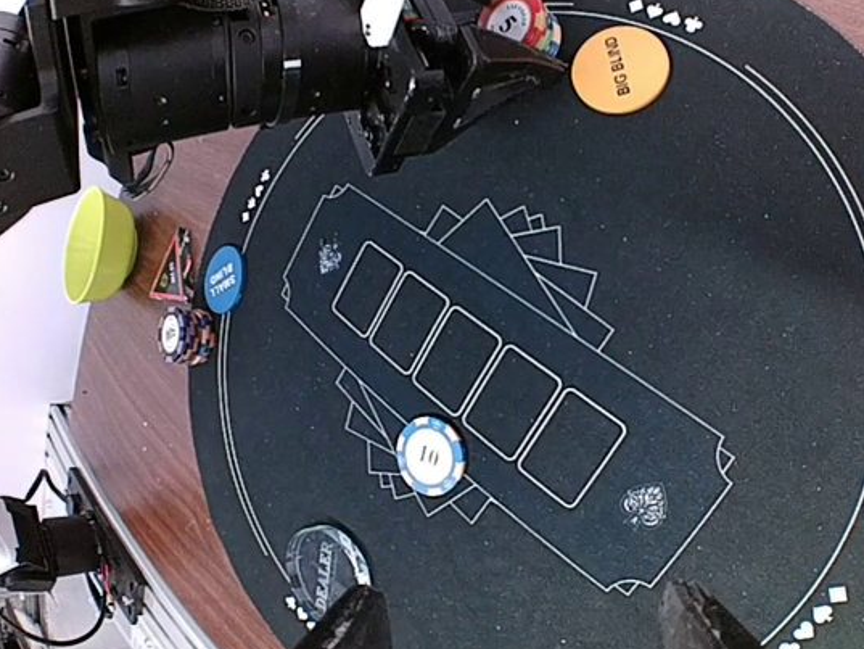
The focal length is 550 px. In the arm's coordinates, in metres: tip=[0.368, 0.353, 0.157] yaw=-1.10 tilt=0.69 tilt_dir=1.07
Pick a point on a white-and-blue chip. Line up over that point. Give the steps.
White-and-blue chip: at (430, 445)
Going straight down, the gripper lands at: (662, 491)
Error right in the picture ≈ -0.113 m
Error up in the picture ≈ 0.019 m
Picture right, in the arm's axes = (cos(yaw), sin(yaw)) = (cos(-1.10), sin(-1.10)) = (0.454, -0.891)
Picture up, in the arm's axes = (-sin(yaw), cos(yaw)) = (0.891, 0.454)
Move = error right · picture right + error up · picture up = -0.113 · (0.454, -0.891) + 0.019 · (0.891, 0.454) = (-0.034, 0.109) m
Goal = tip + move = (0.368, 0.353) + (-0.034, 0.109) = (0.334, 0.462) m
Distance to move = √((-0.034)² + 0.109²) = 0.114 m
Lined up before moving (within 0.02 m)? 0.114 ≥ 0.02, so no
